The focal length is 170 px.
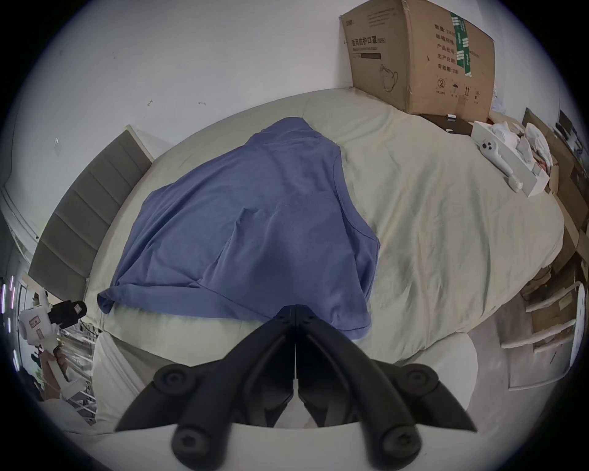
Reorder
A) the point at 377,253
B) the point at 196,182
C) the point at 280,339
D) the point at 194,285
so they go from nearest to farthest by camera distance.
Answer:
the point at 280,339, the point at 377,253, the point at 194,285, the point at 196,182

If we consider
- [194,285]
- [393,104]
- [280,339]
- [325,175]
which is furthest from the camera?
[393,104]

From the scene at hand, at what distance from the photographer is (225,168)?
40.3cm

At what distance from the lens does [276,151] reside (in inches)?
14.94

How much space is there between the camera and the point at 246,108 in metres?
0.861

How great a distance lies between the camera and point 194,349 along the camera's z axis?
0.594ft

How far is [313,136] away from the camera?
383mm

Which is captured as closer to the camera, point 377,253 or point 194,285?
point 377,253

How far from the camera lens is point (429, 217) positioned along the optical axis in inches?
8.11

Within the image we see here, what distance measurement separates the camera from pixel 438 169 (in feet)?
0.828

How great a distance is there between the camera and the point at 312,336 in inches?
2.94

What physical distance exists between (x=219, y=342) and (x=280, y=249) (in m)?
0.149

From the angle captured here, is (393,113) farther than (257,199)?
Yes

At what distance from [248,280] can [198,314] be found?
96 mm

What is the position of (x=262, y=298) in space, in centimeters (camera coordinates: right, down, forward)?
(-3.8, 7.4, 19.4)

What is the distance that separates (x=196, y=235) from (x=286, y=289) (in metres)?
0.211

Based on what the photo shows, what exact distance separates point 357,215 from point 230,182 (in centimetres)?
27.6

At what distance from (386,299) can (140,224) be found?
24.88 inches

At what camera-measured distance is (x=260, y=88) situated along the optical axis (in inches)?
30.46

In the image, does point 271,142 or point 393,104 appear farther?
point 393,104

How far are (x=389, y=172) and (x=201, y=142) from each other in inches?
31.61

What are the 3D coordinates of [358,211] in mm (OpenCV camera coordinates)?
(94, -36, 243)

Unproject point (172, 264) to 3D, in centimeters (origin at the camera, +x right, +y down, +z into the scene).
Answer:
(-22.3, 5.2, 26.6)
